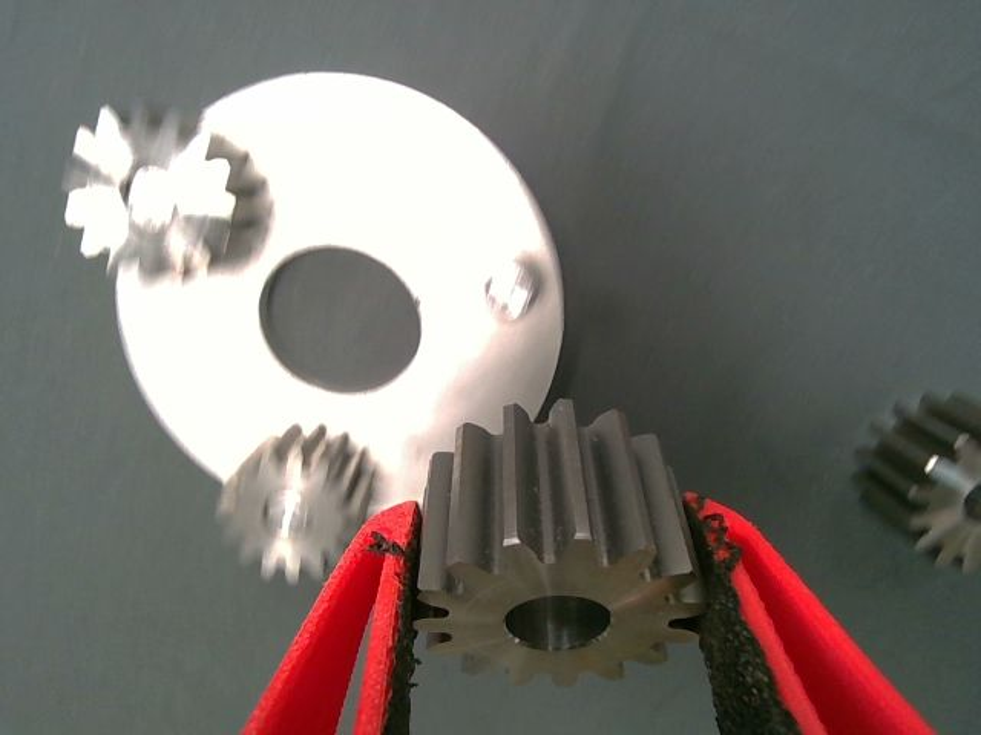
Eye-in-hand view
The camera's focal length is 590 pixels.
1. Can you measure the round plate at (376,172) to the smaller gear at (295,504)? Use cm. Number only.
10.0
2. Which is more close to camera, the round plate at (376,172) or the larger gear at (560,573)?
larger gear
3. Camera distance of the smaller gear at (295,504)? Use cm. Number only.
17.4
4. Planning a pinch grasp: is the larger gear at (560,573) narrower than the 1 cm finger gap?
No.
